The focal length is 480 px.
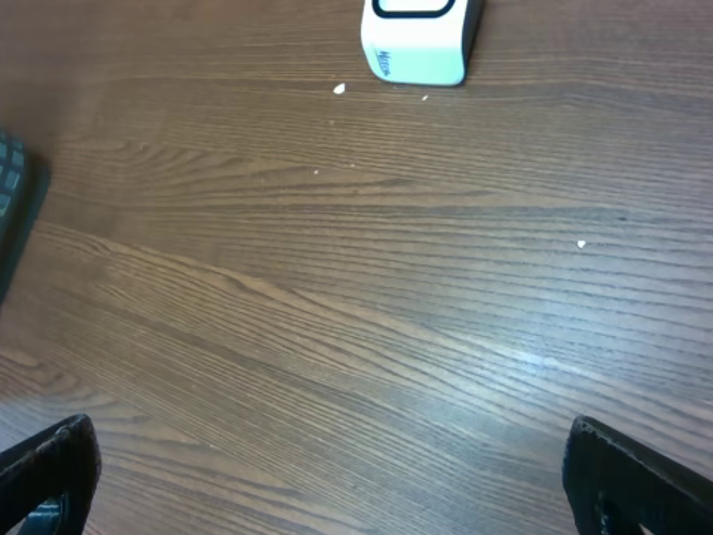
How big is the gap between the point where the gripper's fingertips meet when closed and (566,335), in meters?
0.310

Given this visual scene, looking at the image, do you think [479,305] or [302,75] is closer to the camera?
[479,305]

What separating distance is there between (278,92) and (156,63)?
0.205 metres

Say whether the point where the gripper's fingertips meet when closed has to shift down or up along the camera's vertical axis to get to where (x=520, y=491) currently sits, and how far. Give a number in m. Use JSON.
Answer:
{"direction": "down", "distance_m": 0.124}

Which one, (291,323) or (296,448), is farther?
(291,323)

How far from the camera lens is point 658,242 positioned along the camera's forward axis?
13.90 inches

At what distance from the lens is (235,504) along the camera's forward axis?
42.1cm

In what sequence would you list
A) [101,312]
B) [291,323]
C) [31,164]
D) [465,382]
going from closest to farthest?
[465,382], [291,323], [101,312], [31,164]

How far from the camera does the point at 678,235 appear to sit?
1.148 feet

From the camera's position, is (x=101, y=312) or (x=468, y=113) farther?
(x=101, y=312)

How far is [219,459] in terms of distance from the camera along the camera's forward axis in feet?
1.432

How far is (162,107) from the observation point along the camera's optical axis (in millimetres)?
573

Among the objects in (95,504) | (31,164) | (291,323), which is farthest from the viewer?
(31,164)

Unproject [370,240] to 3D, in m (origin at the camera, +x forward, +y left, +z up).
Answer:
(0.433, -0.012, 0.025)

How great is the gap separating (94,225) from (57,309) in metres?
0.111

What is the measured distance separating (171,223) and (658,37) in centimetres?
48.1

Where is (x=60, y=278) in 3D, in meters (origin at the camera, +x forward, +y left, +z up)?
(0.570, 0.365, -0.014)

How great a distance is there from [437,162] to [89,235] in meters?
0.423

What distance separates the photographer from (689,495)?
6.6 cm

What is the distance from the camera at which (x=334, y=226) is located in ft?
1.475

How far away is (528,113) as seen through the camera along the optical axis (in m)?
0.409

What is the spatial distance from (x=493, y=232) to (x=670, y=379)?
15.6 centimetres

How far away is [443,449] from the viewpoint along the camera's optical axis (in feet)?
1.219

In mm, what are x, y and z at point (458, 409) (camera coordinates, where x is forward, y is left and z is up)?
(375, -77, -109)

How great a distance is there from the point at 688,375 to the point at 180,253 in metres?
0.455

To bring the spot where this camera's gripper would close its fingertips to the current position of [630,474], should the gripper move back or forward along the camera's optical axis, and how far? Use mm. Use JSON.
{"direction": "back", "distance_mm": 18}

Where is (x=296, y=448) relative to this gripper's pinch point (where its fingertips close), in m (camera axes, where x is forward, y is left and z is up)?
(0.318, 0.046, -0.121)
